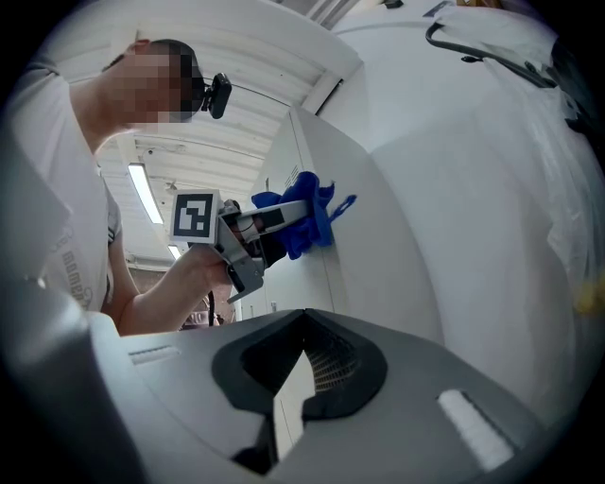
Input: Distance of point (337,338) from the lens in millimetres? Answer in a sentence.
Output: The image puts point (337,338) at a depth of 66 millimeters.
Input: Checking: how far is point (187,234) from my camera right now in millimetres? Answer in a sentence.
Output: Along the camera's viewing axis, point (187,234) is 141 millimeters out.
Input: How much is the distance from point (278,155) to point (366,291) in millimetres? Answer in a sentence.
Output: The estimated distance from point (366,291) to point (278,155) is 475 millimeters.
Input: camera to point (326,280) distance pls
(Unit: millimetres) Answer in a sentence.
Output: From where the picture was taken, point (326,280) is about 187 millimeters away.
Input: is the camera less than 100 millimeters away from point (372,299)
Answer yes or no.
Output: No
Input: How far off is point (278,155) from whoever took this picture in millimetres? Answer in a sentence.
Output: Relative to the camera, point (278,155) sits at a depth of 438 millimeters.
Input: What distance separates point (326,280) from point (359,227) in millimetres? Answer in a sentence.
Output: The 3D distance between point (326,280) and point (359,227) comes to 107 millimeters.
